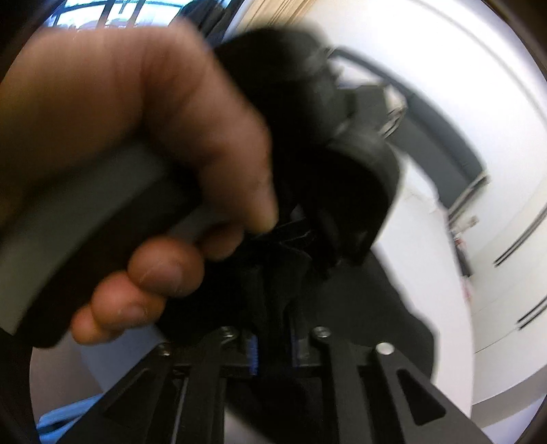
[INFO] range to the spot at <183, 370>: 0.06 m
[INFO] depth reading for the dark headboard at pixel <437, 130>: 1.27 m
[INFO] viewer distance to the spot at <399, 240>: 0.47 m
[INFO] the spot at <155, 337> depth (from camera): 0.12 m
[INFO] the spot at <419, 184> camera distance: 1.29 m
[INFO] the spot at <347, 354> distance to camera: 0.07 m
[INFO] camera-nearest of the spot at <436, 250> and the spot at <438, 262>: the spot at <438, 262>
